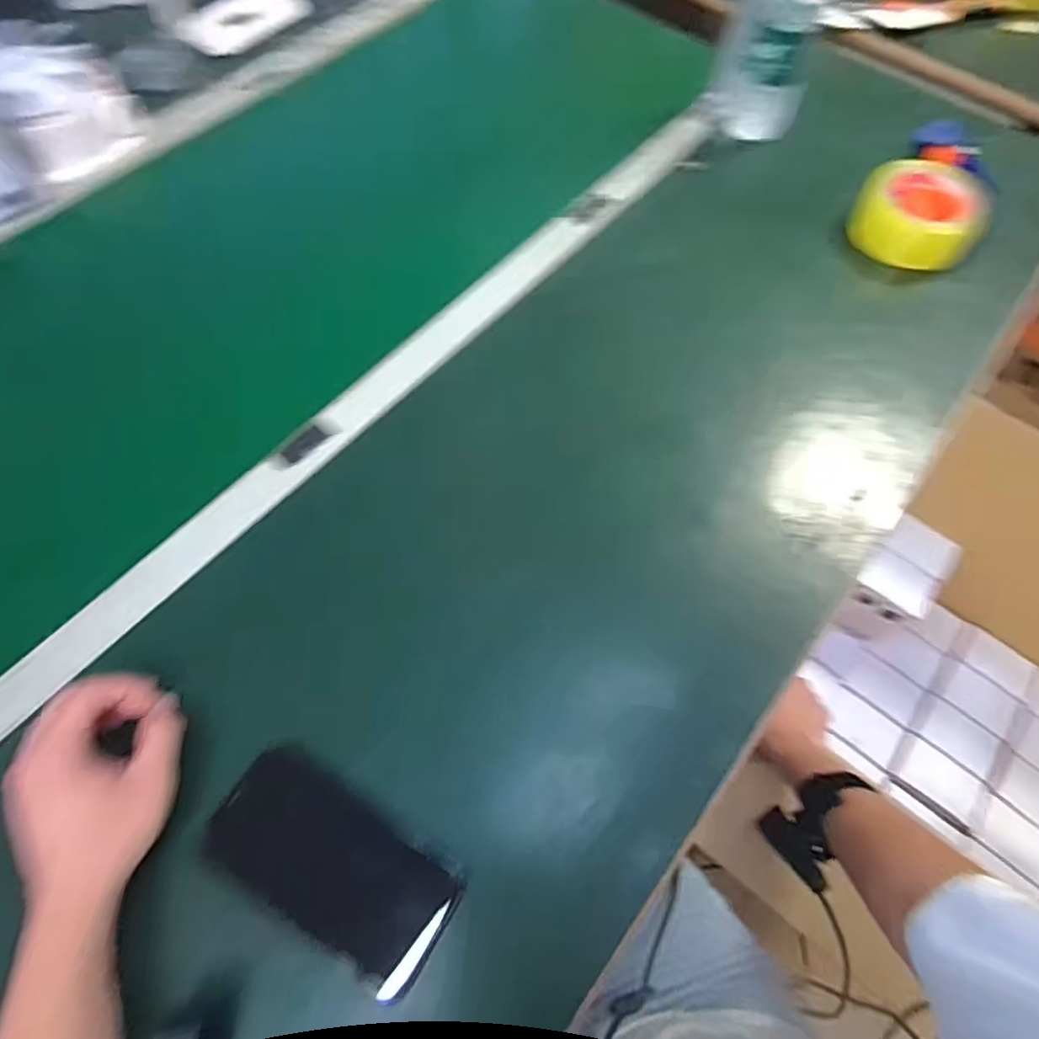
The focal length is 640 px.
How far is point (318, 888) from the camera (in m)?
0.436
